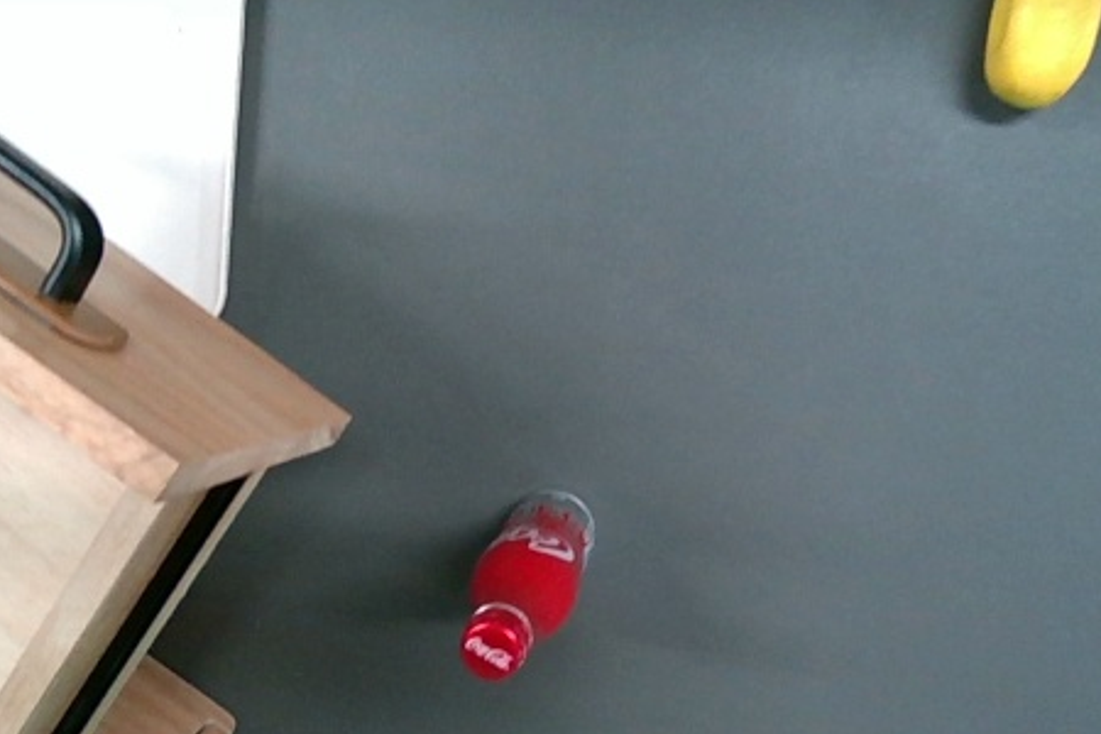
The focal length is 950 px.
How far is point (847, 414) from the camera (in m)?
0.547
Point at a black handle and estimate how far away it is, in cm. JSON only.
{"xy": [72, 272], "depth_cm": 29.5}
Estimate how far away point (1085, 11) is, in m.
0.455
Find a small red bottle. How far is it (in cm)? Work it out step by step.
Location: (527, 573)
Opposite edges: (481, 563), (570, 608)
Size in pixels = sqrt((570 - 481)**2 + (608 - 563)**2) = 100 px
Actual size ~ 4.9 cm
Distance from the camera = focal length * actual size / size in pixels = 950 * 4.9 / 100 = 46.5 cm
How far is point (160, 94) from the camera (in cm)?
54.6
